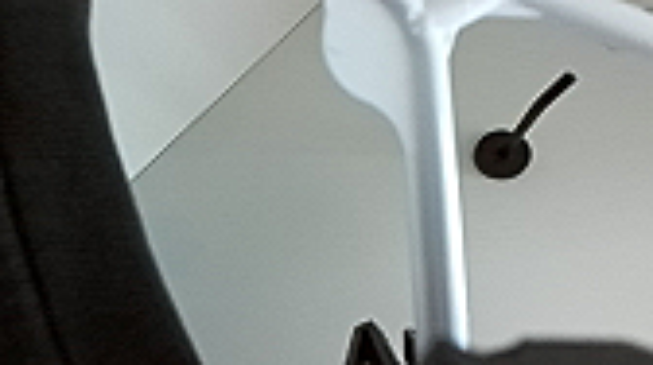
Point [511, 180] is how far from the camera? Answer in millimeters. 276
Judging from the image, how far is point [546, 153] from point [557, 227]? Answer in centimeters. 5.9
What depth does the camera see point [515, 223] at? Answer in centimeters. 26.9
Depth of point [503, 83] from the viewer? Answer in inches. 11.6
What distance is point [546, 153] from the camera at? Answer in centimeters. 27.7
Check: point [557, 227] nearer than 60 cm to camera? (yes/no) Yes
